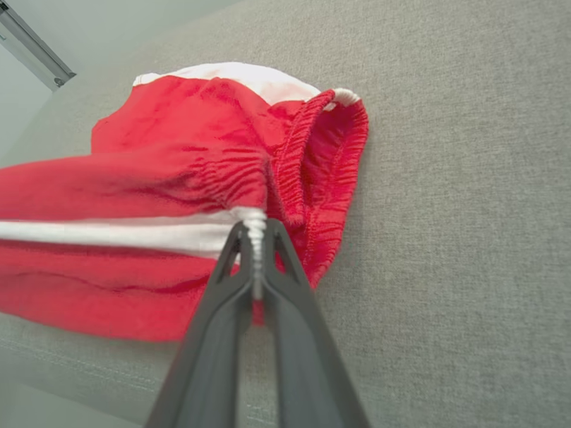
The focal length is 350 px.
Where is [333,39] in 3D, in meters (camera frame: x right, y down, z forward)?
(0.041, -0.150, 0.299)

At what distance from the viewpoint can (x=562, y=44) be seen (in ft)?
0.701

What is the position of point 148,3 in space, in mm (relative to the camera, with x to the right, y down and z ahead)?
(-354, -550, 844)

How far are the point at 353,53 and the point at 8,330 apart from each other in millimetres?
402

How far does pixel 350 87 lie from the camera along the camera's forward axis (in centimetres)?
26.0

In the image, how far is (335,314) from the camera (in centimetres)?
19.5

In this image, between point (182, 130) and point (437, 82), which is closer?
point (437, 82)

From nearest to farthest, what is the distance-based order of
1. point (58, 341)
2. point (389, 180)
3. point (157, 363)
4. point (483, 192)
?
point (483, 192), point (389, 180), point (157, 363), point (58, 341)

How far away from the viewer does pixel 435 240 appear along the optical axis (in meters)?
0.189

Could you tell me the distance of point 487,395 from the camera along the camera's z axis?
0.161 metres

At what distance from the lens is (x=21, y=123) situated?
874 mm

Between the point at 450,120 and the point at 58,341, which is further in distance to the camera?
the point at 58,341

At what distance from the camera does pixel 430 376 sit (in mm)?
171

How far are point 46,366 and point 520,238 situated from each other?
350 mm

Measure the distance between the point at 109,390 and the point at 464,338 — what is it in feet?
0.773

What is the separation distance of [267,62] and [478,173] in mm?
208

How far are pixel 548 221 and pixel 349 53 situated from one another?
0.182 meters

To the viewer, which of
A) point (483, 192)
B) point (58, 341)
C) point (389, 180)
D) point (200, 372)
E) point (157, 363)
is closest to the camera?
point (200, 372)

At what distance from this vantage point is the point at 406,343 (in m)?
0.178

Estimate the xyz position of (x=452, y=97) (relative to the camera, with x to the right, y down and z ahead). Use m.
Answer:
(0.102, -0.071, 0.222)

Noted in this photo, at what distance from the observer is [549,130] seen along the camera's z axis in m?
0.192

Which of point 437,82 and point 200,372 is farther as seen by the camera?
point 437,82

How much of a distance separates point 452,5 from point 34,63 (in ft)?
3.737
